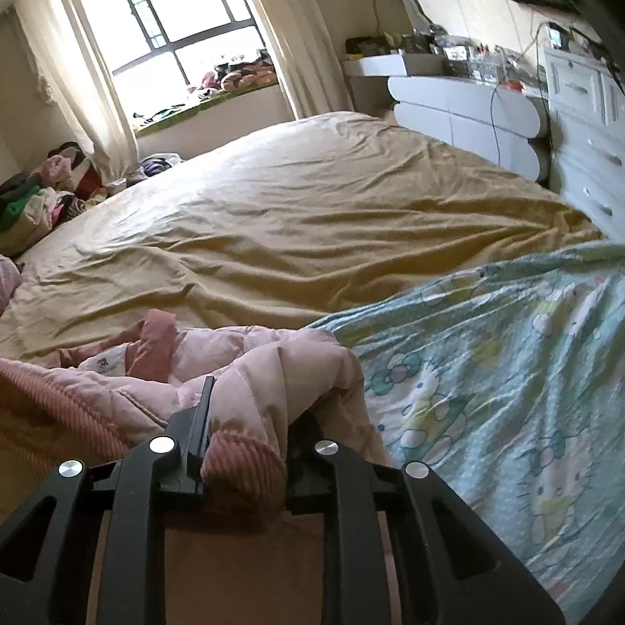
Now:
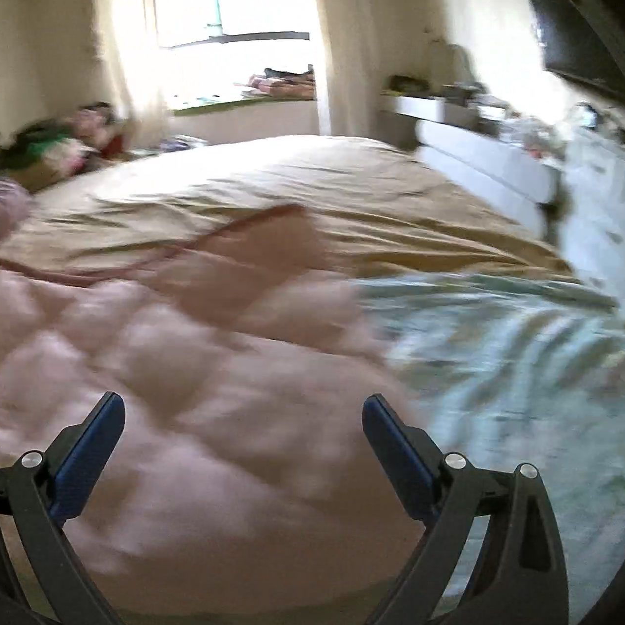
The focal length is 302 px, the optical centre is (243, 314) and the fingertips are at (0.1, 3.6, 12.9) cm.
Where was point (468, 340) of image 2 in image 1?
[490, 359]
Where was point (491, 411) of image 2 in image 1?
[523, 445]
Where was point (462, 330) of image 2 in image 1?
[482, 348]
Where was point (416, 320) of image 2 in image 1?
[429, 349]
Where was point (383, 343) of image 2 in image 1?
[399, 389]
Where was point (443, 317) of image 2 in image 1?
[459, 337]
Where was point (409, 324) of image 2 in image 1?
[422, 356]
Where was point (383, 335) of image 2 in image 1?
[397, 377]
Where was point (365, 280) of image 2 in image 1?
[363, 308]
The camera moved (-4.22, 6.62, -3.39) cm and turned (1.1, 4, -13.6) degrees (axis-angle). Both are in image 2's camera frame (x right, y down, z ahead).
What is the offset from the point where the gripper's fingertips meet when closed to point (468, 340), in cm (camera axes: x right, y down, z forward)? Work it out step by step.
Match in image 1: (490, 359)
Lens distortion: too large to triangulate
Estimated depth ≈ 24.6 cm
Right of the camera ≈ 23.2 cm
Down from the camera ≈ 2.7 cm
Offset = (right, down, depth) − fingertips = (23.2, 2.7, 24.6) − (0.1, 3.6, 12.9) = (23.1, -0.9, 11.7) cm
Would closing now pinch that exact spot? no
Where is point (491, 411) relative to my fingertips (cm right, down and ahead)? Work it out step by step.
Match in image 1: (523, 445)
Lens distortion: too large to triangulate
Estimated depth ≈ 18.7 cm
Right of the camera ≈ 21.7 cm
Down from the camera ≈ 8.6 cm
Offset = (right, down, depth) − fingertips = (21.7, 8.6, 18.7) − (0.1, 3.6, 12.9) = (21.6, 5.0, 5.8) cm
Would closing now pinch that exact spot? no
